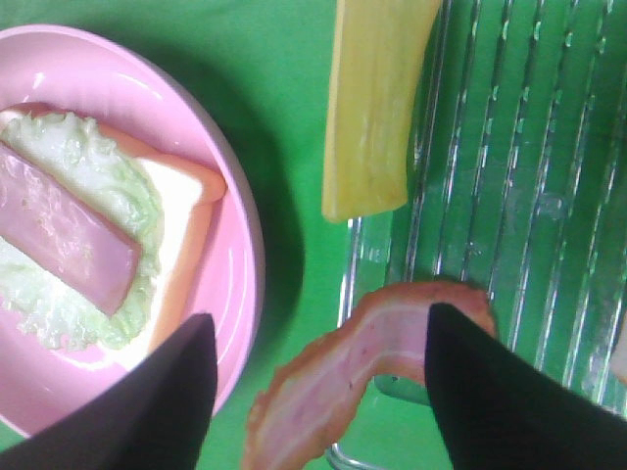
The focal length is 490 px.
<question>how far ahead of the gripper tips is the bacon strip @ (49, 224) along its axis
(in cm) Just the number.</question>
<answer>11.6</answer>
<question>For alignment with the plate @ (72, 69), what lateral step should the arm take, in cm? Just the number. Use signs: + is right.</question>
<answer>-11.3</answer>
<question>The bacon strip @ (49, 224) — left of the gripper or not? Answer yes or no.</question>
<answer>yes</answer>
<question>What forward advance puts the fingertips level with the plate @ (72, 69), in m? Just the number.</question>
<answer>0.150</answer>
